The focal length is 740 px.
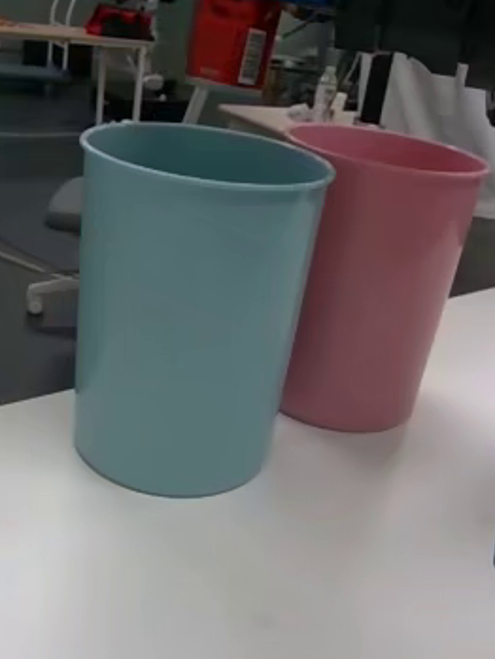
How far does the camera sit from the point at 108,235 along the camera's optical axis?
15.13 inches

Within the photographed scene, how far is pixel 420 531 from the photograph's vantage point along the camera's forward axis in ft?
1.507

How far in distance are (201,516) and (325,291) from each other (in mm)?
173

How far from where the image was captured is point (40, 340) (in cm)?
229.0

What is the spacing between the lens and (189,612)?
0.366 m

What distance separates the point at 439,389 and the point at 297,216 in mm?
313

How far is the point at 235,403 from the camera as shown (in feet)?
1.408

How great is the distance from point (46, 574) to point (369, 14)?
33.1cm

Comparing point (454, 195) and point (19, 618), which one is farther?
point (454, 195)

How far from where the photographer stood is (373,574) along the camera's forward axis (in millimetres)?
417

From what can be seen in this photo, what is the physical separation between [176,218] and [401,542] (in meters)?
0.237

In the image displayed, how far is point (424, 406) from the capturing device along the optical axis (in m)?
0.612

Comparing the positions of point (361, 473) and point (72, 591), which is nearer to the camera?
point (72, 591)

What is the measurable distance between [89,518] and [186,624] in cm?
9.0

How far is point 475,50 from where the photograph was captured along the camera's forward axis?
0.378 meters

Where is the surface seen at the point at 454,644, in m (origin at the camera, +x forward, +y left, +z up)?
(0.381, -0.106, -0.162)

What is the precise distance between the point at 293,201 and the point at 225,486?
185mm

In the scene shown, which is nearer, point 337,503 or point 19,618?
point 19,618

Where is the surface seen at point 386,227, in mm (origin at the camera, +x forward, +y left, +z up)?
(476, -88, 65)

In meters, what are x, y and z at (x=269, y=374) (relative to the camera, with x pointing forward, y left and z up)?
(0.439, -0.013, -0.027)

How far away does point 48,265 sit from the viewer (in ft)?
9.238
